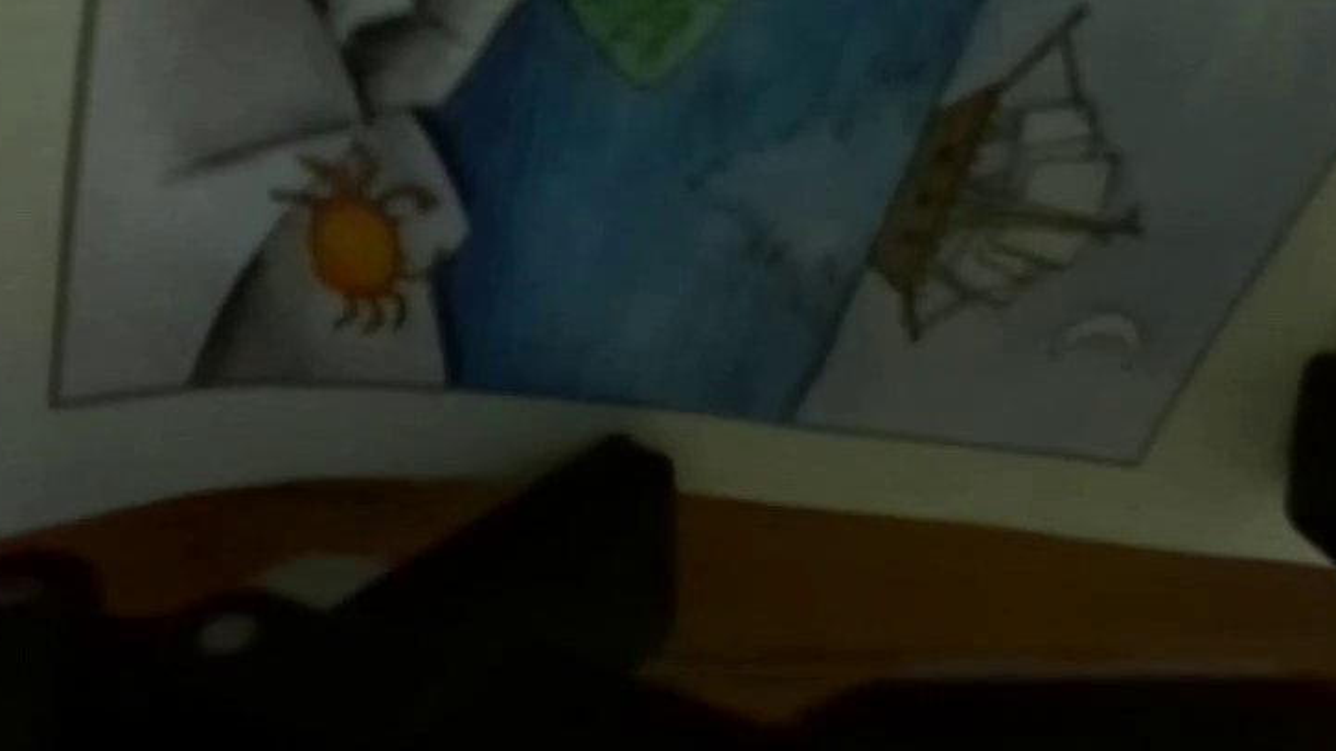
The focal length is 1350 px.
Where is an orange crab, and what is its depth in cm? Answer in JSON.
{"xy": [356, 249], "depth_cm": 11.9}
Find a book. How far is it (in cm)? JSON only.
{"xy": [790, 0], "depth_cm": 11.6}
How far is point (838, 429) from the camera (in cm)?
14.6
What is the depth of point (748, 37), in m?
0.12
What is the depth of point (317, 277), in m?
0.12
